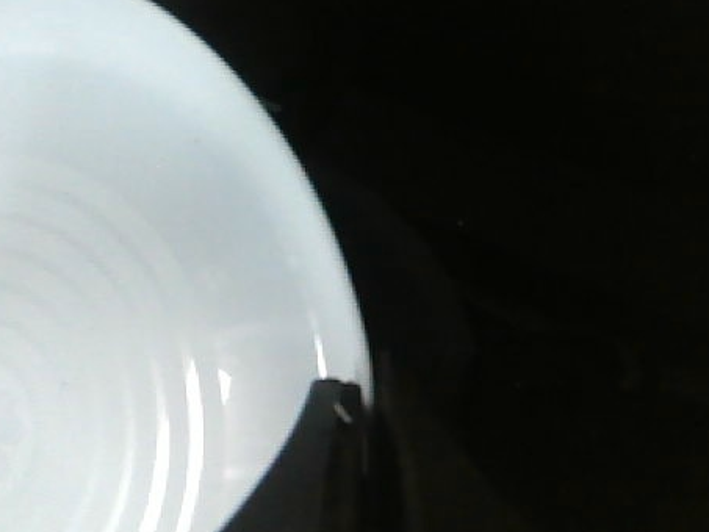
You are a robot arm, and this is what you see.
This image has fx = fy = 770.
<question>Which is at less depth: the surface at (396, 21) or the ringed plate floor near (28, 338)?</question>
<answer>The ringed plate floor near (28, 338) is in front.</answer>
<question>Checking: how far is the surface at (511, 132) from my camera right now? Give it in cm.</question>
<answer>About 18.6 cm.</answer>
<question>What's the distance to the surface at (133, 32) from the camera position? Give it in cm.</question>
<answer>Roughly 12.6 cm.</answer>
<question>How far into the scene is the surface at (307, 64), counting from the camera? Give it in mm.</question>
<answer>Maybe 199 mm.</answer>
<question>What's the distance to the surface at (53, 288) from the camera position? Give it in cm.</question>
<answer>Depth: 13.7 cm.</answer>
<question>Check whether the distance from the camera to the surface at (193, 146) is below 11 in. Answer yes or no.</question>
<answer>yes</answer>
